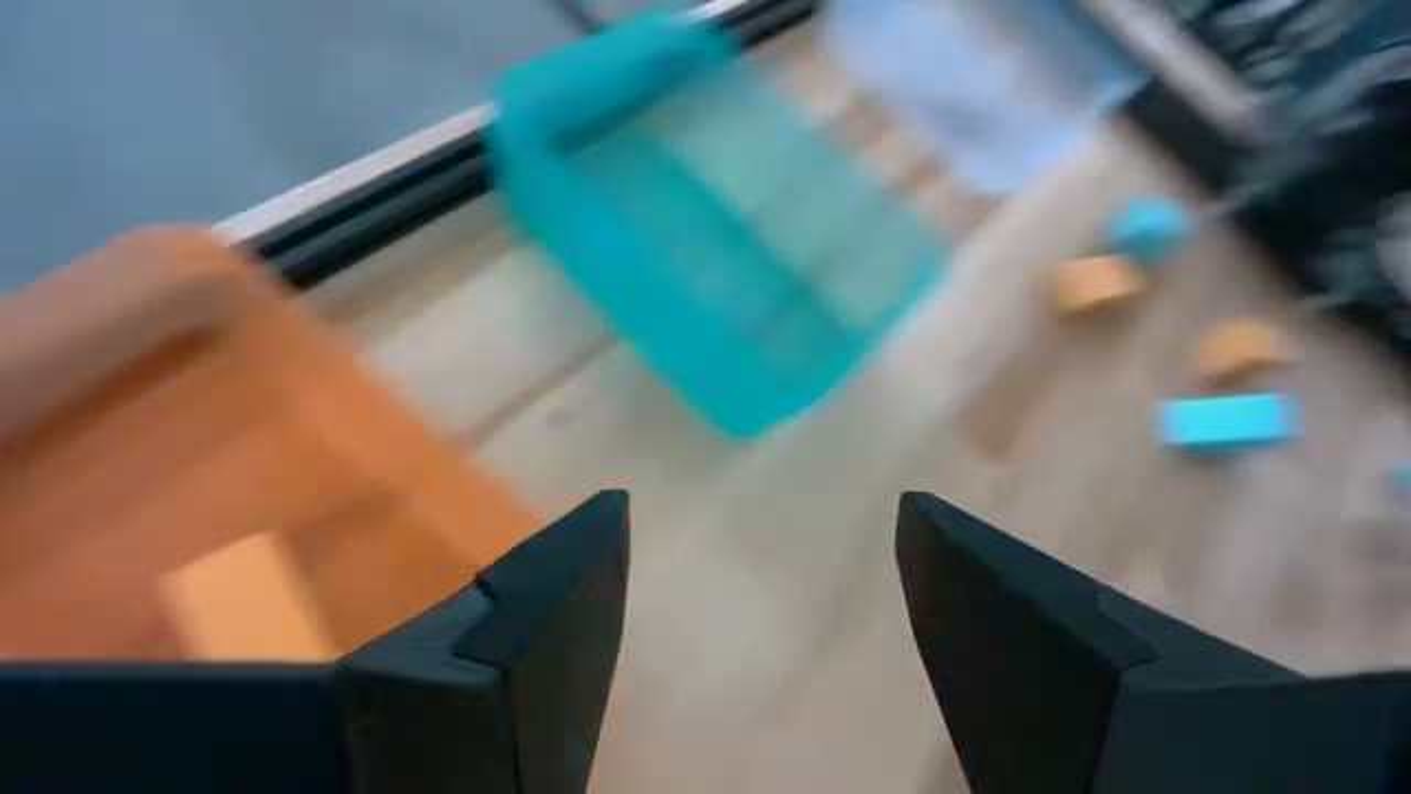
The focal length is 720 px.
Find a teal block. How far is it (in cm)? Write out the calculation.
Position in the image: (1154, 228)
Opposite edges: (1129, 208), (1167, 254)
Span in pixels = sqrt((1167 - 1129)^2 + (254 - 208)^2) = 60 px
Real span: about 4.0 cm
Distance from the camera = focal length * real span / span in pixels = 720 * 4.0 / 60 = 48.0 cm
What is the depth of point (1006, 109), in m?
0.497
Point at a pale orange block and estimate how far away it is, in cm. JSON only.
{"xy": [237, 598], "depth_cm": 21.0}
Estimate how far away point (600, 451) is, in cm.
30.2
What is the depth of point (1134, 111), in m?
0.571
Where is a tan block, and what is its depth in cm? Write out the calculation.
Position in the image: (1242, 349)
Opposite edges: (1228, 322), (1251, 377)
Span in pixels = sqrt((1251 - 1228)^2 + (377 - 322)^2) = 60 px
Real span: about 3.8 cm
Distance from the camera = focal length * real span / span in pixels = 720 * 3.8 / 60 = 45.6 cm
